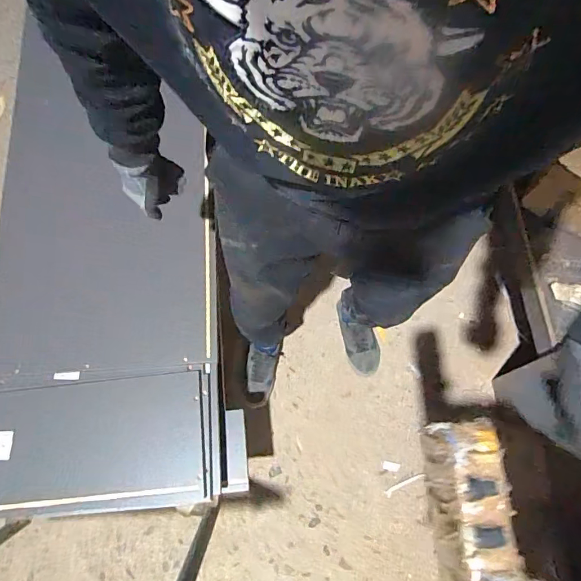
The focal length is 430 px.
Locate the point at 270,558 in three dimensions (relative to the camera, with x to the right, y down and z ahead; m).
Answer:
(-0.057, 0.767, 1.154)

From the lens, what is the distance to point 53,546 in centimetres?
119.6

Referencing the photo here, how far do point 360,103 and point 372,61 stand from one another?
1.35 inches

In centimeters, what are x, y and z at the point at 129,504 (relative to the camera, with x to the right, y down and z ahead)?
(-36.7, 48.7, 92.4)

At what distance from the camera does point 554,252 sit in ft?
3.569

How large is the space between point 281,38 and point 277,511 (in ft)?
4.038

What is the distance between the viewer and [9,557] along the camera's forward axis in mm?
1175

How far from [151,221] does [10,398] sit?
0.544 metres

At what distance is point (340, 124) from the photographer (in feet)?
1.000

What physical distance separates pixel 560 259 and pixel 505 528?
90.0 centimetres

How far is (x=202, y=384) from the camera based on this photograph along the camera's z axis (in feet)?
3.271

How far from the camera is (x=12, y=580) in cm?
115.6

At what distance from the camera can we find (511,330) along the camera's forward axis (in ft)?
4.426

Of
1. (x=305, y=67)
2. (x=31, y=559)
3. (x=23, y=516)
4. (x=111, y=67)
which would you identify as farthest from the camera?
(x=31, y=559)

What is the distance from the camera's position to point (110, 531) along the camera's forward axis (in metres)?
1.215

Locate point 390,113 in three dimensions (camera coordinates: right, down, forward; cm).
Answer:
(6.0, -10.6, 27.9)

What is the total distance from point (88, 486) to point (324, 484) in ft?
2.163

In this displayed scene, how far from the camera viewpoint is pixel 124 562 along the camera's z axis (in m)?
1.170

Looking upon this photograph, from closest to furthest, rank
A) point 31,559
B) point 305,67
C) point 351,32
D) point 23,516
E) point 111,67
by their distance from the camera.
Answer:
point 351,32 < point 305,67 < point 111,67 < point 23,516 < point 31,559

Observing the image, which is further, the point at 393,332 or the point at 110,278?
the point at 393,332

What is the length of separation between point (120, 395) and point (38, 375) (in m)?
0.211

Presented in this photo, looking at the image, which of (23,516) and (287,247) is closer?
(287,247)

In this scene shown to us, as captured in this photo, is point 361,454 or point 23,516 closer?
point 23,516
